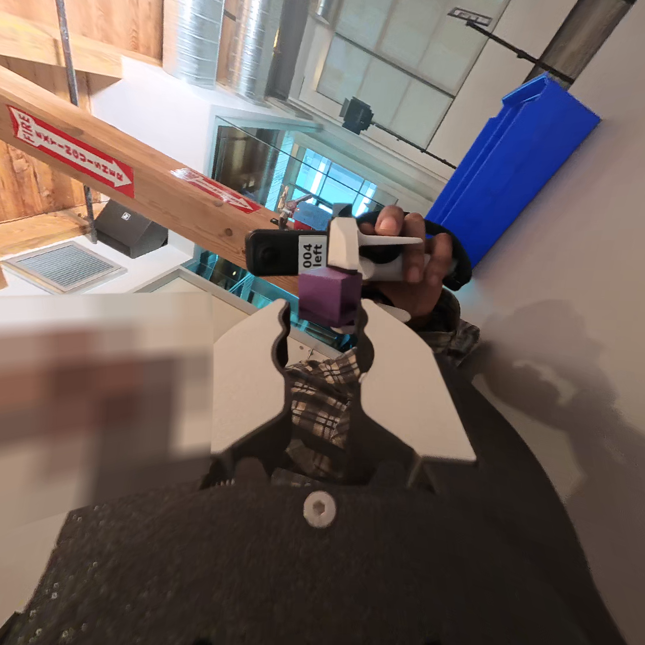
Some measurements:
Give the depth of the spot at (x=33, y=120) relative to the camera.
878 millimeters.
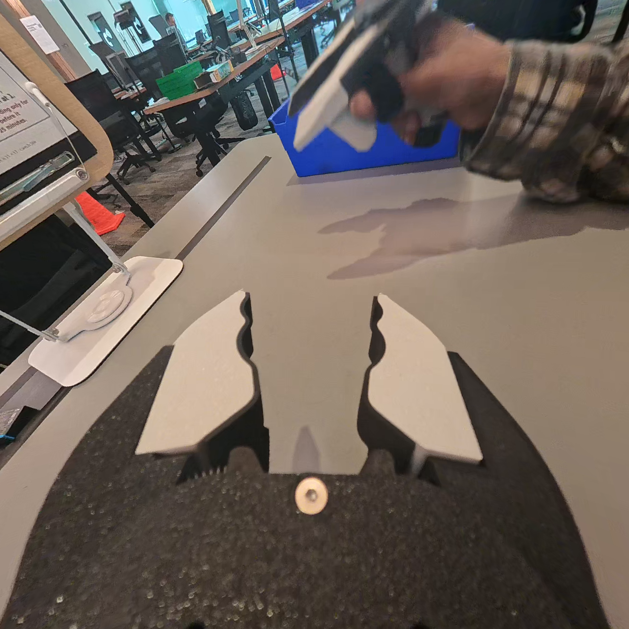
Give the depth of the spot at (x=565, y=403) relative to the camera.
176 millimeters.
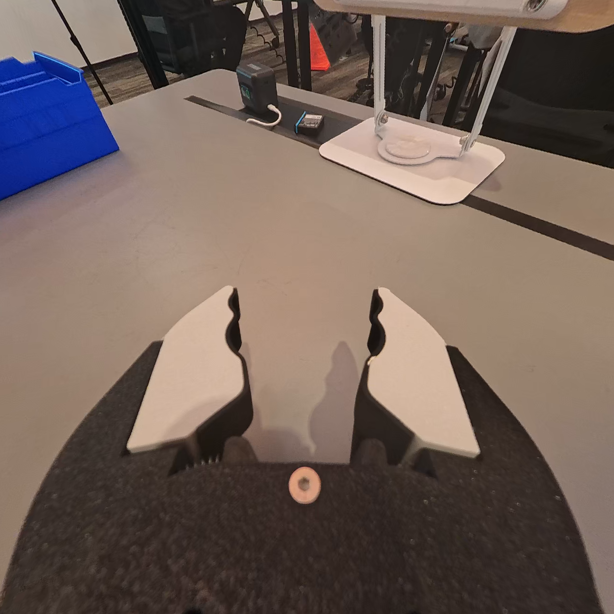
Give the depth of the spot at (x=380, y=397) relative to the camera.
71 millimeters.
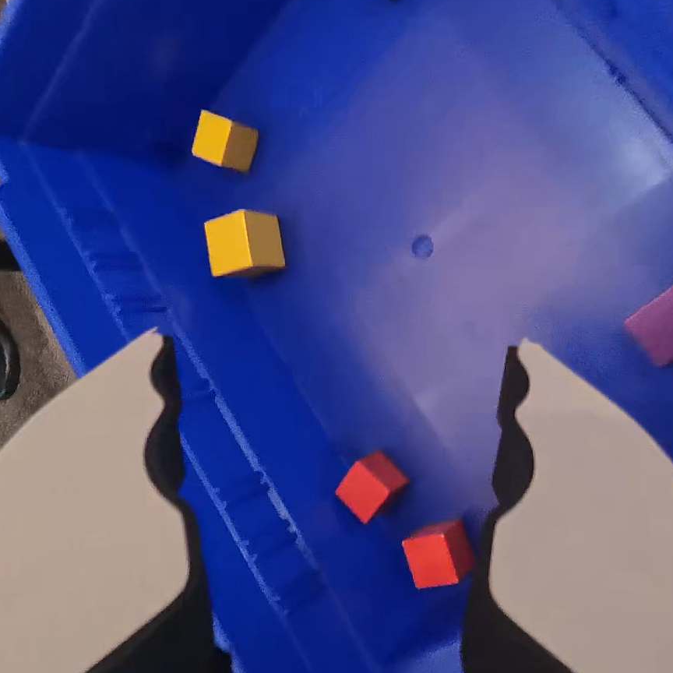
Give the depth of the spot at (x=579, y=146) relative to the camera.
231 millimeters.
